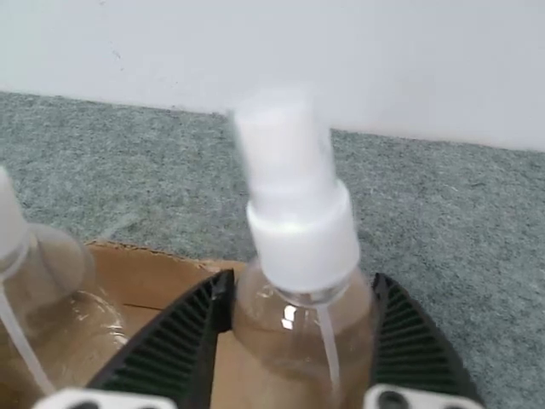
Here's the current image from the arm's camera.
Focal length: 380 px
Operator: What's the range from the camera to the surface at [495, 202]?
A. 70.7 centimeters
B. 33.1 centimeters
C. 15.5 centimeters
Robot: B
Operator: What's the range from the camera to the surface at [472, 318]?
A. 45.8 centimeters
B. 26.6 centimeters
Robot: B
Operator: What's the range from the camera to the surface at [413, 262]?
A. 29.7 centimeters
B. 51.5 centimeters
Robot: A
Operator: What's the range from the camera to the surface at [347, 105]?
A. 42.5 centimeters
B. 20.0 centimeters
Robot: A
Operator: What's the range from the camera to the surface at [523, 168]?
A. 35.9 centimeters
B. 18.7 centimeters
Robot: A
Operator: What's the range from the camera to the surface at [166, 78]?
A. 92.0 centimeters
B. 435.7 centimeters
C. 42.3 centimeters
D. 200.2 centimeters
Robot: C
